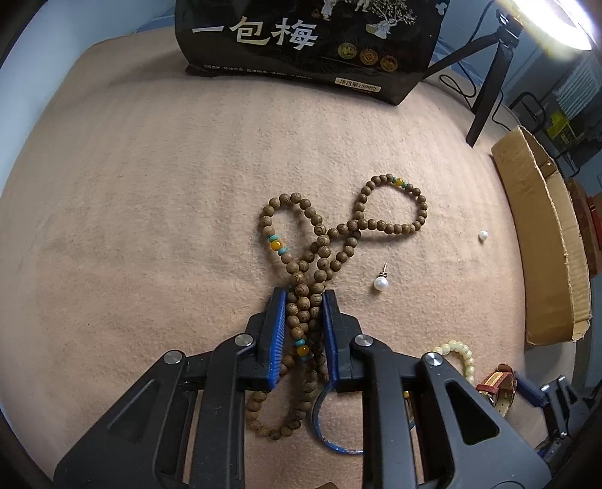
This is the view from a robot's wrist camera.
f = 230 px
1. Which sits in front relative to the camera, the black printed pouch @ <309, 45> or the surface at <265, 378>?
The surface at <265, 378>.
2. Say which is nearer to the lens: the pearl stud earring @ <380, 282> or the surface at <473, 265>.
The pearl stud earring @ <380, 282>.
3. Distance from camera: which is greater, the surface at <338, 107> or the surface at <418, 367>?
The surface at <338, 107>.
